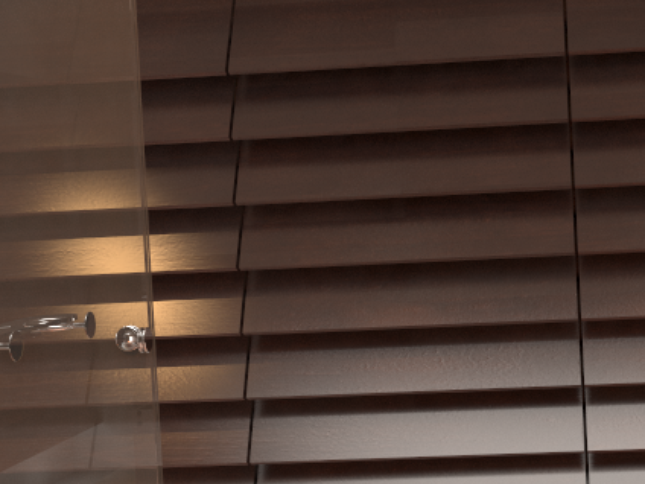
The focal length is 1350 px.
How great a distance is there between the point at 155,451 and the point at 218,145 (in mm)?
1769

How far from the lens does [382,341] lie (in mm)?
3979

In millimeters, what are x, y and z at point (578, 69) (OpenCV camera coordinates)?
(737, -499, 3834)

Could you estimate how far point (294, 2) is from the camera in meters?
4.02

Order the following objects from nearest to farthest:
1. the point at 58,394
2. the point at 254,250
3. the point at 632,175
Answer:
the point at 58,394
the point at 632,175
the point at 254,250

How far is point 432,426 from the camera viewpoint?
12.9 ft

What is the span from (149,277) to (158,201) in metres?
1.60

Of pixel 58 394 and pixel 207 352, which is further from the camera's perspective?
pixel 207 352

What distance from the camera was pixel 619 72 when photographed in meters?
3.80

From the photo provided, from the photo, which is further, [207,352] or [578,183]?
[207,352]

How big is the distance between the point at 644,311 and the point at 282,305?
1052mm

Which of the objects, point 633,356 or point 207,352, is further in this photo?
point 207,352

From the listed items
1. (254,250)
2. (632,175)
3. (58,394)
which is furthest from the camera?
(254,250)

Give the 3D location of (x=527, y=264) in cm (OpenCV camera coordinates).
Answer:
(59, 6, 389)

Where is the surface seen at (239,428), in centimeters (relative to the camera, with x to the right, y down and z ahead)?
(-24, 55, 405)

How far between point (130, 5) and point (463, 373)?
1.83 m

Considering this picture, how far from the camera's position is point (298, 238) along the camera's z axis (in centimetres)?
398

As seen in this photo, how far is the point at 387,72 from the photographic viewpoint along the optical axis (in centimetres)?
396

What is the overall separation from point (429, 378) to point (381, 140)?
0.71m

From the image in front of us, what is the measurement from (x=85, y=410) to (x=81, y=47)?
56cm

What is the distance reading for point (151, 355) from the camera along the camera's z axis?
2427 mm

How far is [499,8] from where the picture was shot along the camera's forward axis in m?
3.87

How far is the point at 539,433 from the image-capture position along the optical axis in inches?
152
